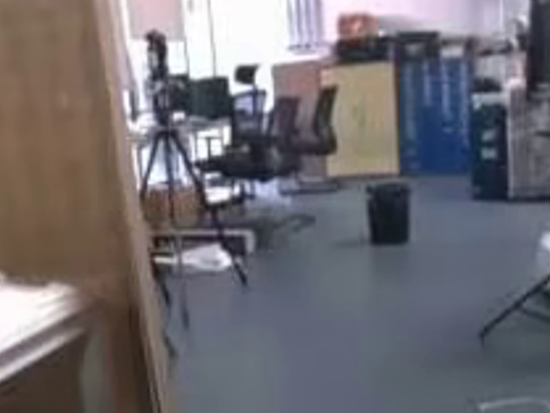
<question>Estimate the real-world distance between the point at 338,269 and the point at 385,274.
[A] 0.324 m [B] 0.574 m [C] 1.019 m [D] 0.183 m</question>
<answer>[A]</answer>
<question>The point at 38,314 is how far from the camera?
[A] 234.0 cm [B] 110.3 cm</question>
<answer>[B]</answer>
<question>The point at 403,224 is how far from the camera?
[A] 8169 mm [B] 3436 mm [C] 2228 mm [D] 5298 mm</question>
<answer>[D]</answer>
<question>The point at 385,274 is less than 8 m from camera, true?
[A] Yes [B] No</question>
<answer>[A]</answer>
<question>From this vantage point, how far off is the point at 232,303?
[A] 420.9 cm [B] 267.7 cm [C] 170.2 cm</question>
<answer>[A]</answer>
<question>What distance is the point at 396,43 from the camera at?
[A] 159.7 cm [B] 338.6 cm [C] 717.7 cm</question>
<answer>[C]</answer>
